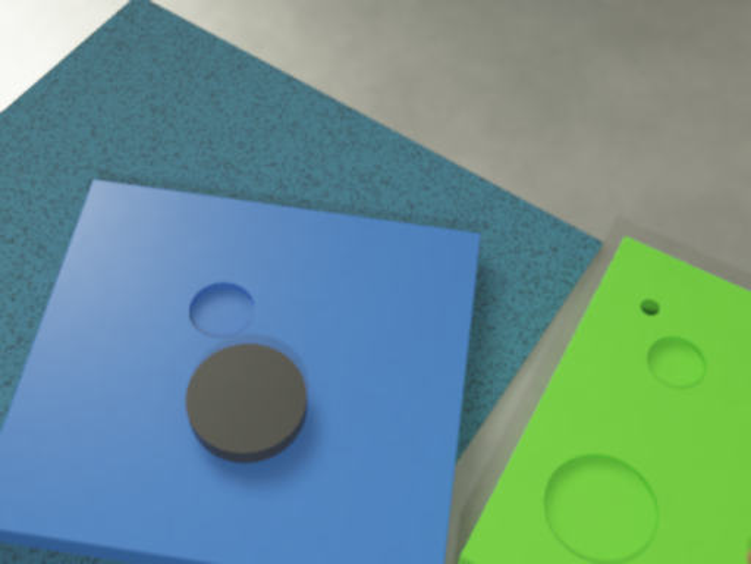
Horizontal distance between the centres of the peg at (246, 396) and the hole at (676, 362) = 16.4cm
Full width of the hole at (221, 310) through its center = 2.6cm
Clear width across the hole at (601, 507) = 4.1cm
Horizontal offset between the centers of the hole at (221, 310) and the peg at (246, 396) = 4.5cm
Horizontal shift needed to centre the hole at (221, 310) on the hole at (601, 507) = 16.4cm
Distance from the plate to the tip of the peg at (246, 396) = 1.0cm
